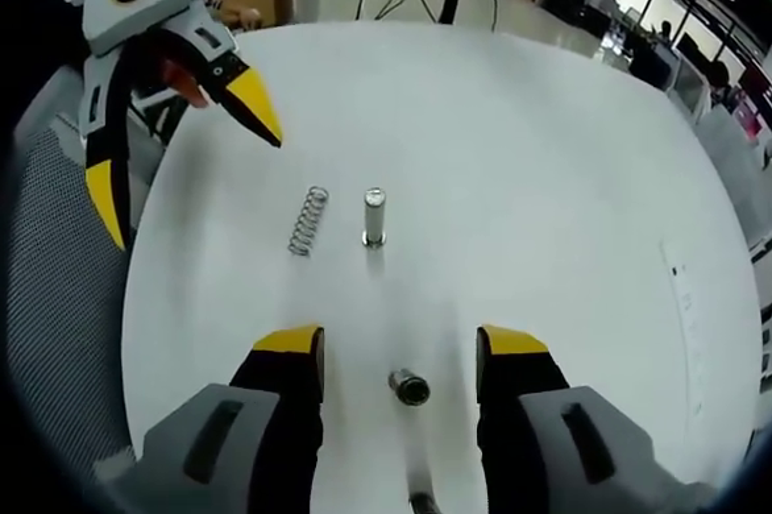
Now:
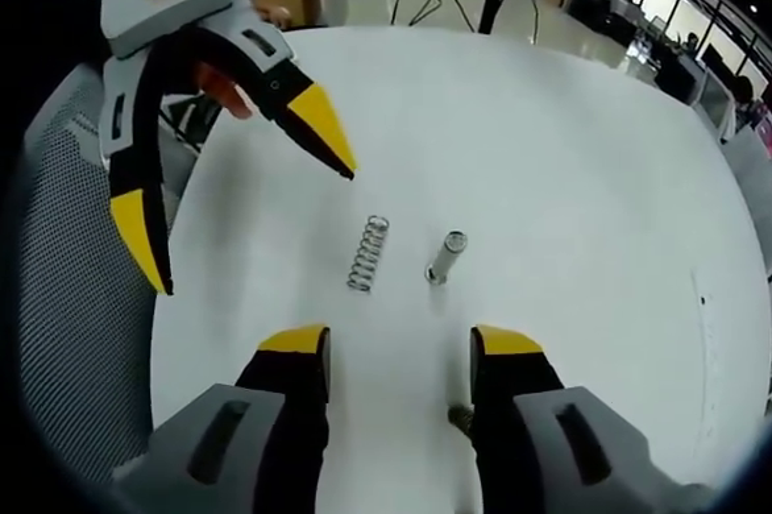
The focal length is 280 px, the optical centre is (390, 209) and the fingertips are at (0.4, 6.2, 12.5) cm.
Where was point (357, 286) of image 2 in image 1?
[297, 251]
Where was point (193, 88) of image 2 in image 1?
[160, 85]
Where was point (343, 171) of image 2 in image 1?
[272, 141]
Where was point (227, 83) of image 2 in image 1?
[187, 77]
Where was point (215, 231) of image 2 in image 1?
[177, 214]
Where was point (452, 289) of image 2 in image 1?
[388, 252]
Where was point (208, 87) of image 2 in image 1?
[172, 82]
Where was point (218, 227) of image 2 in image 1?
[180, 211]
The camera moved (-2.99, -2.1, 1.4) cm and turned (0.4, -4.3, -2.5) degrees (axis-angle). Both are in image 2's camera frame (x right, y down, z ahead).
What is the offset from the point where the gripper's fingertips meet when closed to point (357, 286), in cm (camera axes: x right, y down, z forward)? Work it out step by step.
In image 1: (297, 251)
Lens distortion: too large to triangulate
Depth ≈ 18.1 cm
Right of the camera = (x - centre x) × depth / focal length = (357 - 390) × 18.1 / 280 = -2.1 cm
Down from the camera = (y - centre y) × depth / focal length = (286 - 209) × 18.1 / 280 = 5.0 cm
Offset = (right, down, depth) - fingertips = (-2.1, 5.0, 18.1) - (0.4, 6.2, 12.5) = (-2.5, -1.2, 5.6) cm
Is that point where the fingertips would close? no
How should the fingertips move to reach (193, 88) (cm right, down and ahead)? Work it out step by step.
In image 1: (160, 85)
Lens distortion: too large to triangulate
Depth ≈ 14.8 cm
Right of the camera ≈ -14.0 cm
Down from the camera ≈ -8.5 cm
Offset = (right, down, depth) - fingertips = (-14.0, -8.5, 14.8) - (0.4, 6.2, 12.5) = (-14.4, -14.7, 2.3) cm
Is that point where the fingertips would close? no
